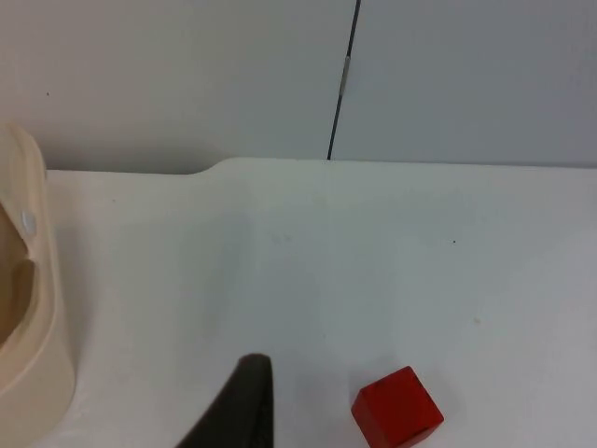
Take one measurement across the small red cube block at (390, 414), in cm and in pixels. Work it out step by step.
Real size ~ 6.6 cm
Edges: (361, 431), (428, 394)
Size in pixels = sqrt((428 - 361)**2 + (431 - 394)**2) = 77 px
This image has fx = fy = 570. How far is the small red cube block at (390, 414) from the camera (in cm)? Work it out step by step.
Distance from the camera = focal length * real size / size in pixels = 570 * 6.6 / 77 = 48.9 cm
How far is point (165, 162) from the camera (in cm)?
67.1
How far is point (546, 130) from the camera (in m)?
0.652
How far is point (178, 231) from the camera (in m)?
0.597
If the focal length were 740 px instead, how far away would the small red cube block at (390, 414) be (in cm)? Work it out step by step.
Distance from the camera = focal length * real size / size in pixels = 740 * 6.6 / 77 = 63.4 cm
